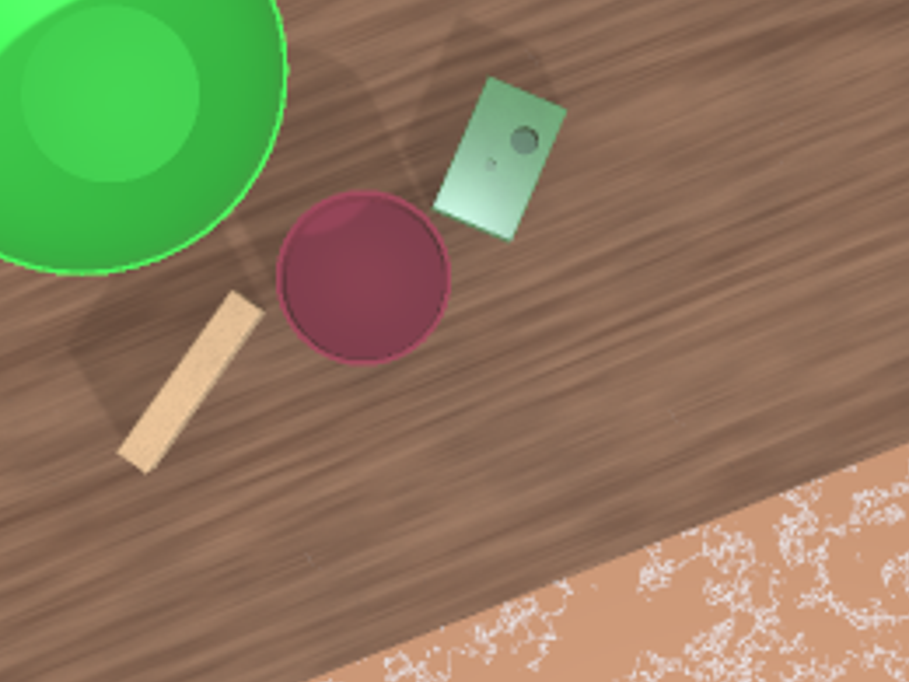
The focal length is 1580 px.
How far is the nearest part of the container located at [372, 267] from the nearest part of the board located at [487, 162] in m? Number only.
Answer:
0.006
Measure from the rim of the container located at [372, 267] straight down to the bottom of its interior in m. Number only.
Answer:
0.033
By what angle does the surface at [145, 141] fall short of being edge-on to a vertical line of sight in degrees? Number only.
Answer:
90
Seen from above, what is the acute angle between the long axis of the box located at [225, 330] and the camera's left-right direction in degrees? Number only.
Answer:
55
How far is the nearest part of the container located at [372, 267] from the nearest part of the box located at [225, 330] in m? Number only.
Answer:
0.009
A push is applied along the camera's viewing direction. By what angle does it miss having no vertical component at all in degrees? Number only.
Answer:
88
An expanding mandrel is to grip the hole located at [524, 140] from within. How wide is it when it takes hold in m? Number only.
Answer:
0.013
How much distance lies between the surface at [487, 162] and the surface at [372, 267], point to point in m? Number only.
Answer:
0.073
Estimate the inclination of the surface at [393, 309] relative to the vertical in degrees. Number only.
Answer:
90
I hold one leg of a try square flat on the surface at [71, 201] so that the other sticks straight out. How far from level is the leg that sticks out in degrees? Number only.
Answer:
43
